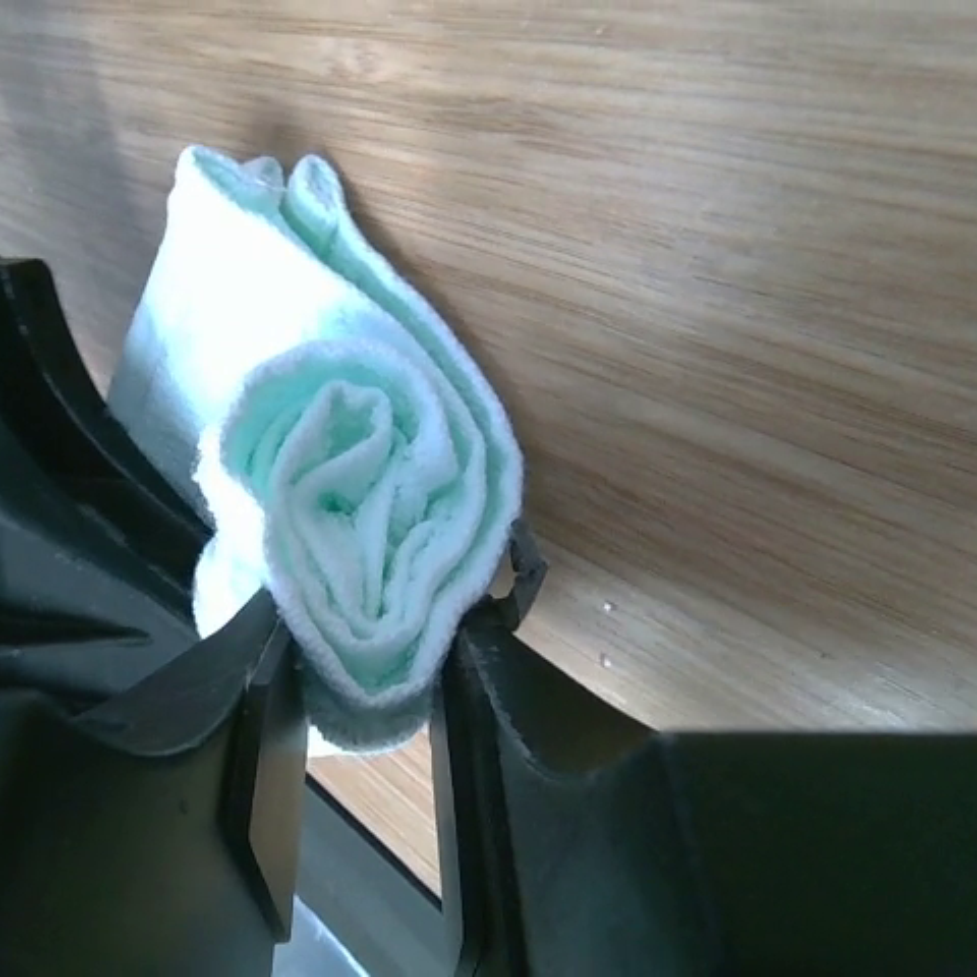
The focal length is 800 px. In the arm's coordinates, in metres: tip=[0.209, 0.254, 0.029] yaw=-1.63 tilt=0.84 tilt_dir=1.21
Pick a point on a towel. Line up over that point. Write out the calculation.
Towel: pixel (294, 385)
Where the gripper would land: (440, 539)
Gap right in the picture ≈ -0.009 m
Gap up in the picture ≈ 0.042 m
Picture right, in the arm's axes = (cos(yaw), sin(yaw)) = (cos(-1.63), sin(-1.63)) = (-0.059, -0.998)
Picture up, in the arm's axes = (-sin(yaw), cos(yaw)) = (0.998, -0.059)
Move = gap right × picture right + gap up × picture up = -0.009 × (-0.059, -0.998) + 0.042 × (0.998, -0.059) = (0.042, 0.007) m
New position = tip + move = (0.209, 0.254) + (0.042, 0.007) = (0.251, 0.261) m
Length of the move = √(0.042² + 0.007²) = 0.043 m
Lined up before the move (within 0.02 m)? 0.043 ≥ 0.02, so no
